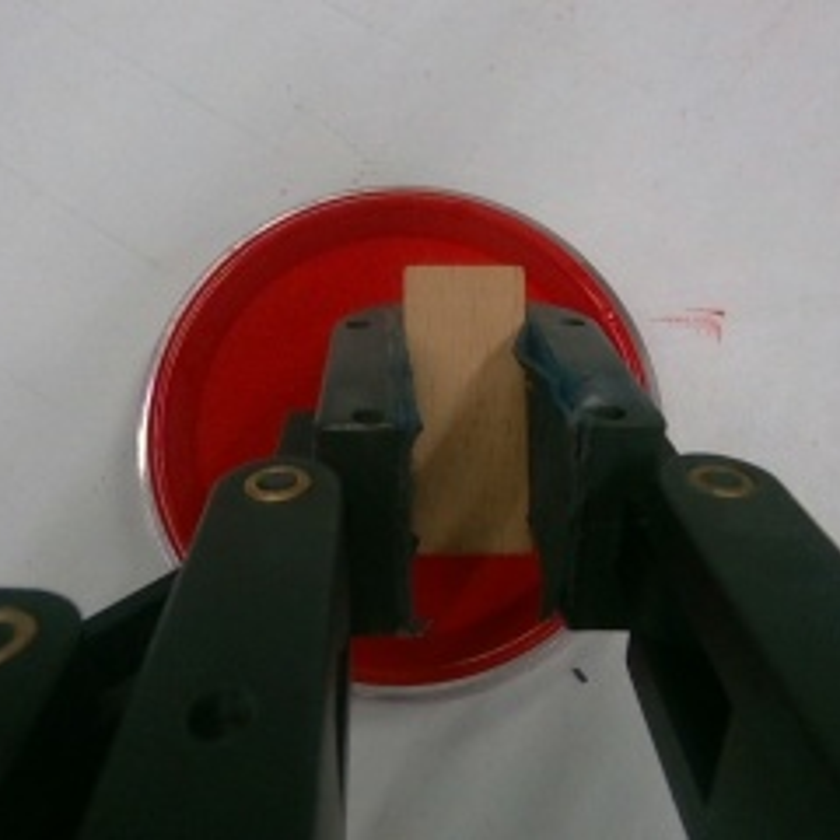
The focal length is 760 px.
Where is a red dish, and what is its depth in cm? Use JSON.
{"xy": [257, 372], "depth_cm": 11.8}
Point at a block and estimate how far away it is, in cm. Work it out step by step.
Position in the image: (467, 393)
Endpoints: (463, 266), (472, 553)
Apparent size = sqrt((472 - 463)^2 + (553 - 266)^2) = 287 px
Physical size: about 3.7 cm
Depth = focal length * physical size / apparent size = 760 * 3.7 / 287 = 9.8 cm
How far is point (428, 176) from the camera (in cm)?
13.8
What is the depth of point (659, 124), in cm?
14.0
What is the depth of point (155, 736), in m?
0.049
